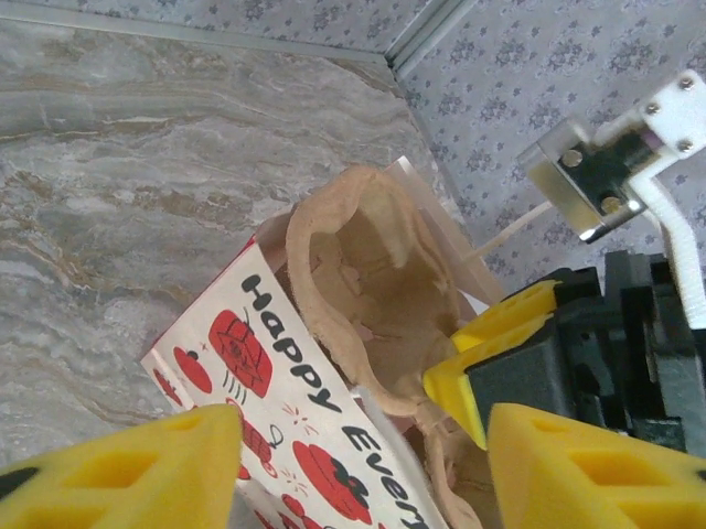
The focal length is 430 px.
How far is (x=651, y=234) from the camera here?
598 mm

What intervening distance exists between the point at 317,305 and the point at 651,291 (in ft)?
0.386

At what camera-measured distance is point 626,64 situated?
57.4cm

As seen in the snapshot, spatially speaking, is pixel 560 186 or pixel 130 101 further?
pixel 130 101

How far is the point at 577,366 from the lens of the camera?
0.490 feet

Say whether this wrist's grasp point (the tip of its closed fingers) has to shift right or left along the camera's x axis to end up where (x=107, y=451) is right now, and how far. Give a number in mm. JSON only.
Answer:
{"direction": "left", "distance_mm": 42}

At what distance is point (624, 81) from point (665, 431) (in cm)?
60.7

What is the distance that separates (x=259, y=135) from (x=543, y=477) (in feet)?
1.718

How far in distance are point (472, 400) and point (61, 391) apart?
315 millimetres

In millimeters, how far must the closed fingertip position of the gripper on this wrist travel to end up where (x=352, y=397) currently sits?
91

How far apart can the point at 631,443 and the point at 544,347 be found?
0.078 metres

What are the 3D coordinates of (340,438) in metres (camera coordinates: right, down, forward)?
(-0.009, 0.082, 0.205)

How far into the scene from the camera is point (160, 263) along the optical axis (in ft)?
1.324

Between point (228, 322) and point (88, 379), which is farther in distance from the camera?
point (88, 379)

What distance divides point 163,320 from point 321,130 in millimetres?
340

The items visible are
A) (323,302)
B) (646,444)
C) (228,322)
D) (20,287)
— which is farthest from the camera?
(20,287)

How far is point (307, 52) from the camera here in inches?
25.65

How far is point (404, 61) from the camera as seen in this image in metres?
0.800

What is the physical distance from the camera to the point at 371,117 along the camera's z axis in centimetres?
67.4

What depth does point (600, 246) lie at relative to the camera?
64.9 cm

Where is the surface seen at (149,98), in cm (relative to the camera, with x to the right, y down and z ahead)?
(-22.4, -17.9, 46.0)

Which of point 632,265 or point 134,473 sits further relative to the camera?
point 632,265

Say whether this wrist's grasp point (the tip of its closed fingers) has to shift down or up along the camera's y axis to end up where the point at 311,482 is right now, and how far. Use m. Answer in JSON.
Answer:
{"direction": "down", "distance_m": 0.091}

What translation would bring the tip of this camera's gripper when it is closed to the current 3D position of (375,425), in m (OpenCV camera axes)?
(0.006, 0.032, 0.088)

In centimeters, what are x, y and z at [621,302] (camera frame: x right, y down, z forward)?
(8.9, 1.3, 14.5)

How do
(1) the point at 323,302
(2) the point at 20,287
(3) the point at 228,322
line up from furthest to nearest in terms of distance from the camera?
(2) the point at 20,287
(3) the point at 228,322
(1) the point at 323,302

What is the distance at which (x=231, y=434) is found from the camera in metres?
0.088
